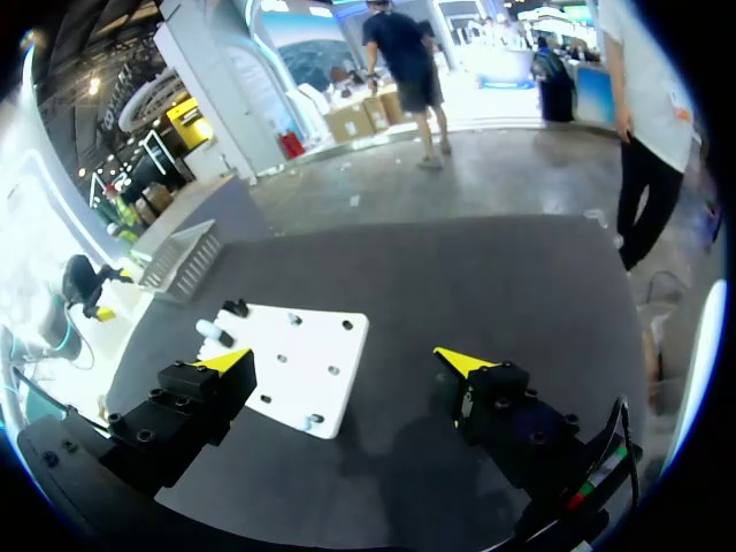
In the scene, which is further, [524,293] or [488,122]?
[488,122]

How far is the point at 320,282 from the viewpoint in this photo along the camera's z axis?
1.258ft

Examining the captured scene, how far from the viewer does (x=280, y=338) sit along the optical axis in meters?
0.328

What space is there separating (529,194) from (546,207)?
0.170 meters

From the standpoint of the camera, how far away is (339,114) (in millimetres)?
2670

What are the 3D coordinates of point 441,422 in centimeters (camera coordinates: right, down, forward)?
(8.4, 14.9, 19.0)

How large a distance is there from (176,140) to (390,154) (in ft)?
14.533

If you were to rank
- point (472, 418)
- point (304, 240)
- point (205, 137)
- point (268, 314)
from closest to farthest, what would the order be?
point (472, 418), point (268, 314), point (304, 240), point (205, 137)

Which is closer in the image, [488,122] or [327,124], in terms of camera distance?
[488,122]

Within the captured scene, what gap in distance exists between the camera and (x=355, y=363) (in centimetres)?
26.6

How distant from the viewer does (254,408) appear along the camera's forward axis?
0.867ft

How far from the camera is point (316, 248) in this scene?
445 mm

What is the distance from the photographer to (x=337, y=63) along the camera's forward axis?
2.848 metres

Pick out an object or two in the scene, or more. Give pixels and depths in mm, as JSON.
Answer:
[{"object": "board", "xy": [305, 344], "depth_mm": 306}]

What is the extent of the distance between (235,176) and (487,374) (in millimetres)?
1505

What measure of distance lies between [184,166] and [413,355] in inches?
214.72

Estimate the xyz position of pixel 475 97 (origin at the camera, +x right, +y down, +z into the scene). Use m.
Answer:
(1.779, -2.497, 2.567)

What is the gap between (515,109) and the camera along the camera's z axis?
192.3 centimetres
